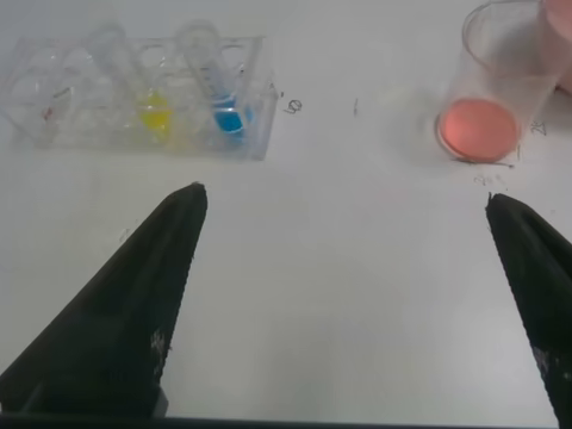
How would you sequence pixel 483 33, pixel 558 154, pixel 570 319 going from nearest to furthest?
pixel 570 319 → pixel 483 33 → pixel 558 154

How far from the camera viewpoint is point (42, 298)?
0.354 m

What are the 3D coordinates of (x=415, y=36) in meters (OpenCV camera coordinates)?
(0.142, -0.195, 0.414)

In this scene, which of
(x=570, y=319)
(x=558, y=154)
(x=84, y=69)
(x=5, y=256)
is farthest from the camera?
(x=84, y=69)

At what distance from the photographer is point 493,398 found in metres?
0.253

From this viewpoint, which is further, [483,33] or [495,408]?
[483,33]

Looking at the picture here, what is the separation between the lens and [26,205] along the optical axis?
404mm

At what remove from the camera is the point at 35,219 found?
39.4 cm

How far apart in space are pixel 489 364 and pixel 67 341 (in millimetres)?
278

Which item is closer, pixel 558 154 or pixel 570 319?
pixel 570 319

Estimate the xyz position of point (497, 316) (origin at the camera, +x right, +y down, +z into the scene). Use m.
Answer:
(0.158, 0.076, 0.276)

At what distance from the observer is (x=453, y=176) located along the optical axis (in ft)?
1.089

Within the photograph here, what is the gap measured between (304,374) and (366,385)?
0.045 meters

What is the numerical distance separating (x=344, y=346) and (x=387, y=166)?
16.3 centimetres

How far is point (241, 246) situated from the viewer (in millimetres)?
338

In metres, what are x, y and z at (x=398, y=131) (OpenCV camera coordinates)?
(0.108, -0.079, 0.362)

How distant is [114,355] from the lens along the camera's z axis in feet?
0.240

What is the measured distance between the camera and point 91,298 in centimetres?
8.1

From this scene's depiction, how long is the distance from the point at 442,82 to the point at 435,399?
293mm

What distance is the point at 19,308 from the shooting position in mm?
354

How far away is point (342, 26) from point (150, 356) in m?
0.439

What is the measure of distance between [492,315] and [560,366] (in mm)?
223
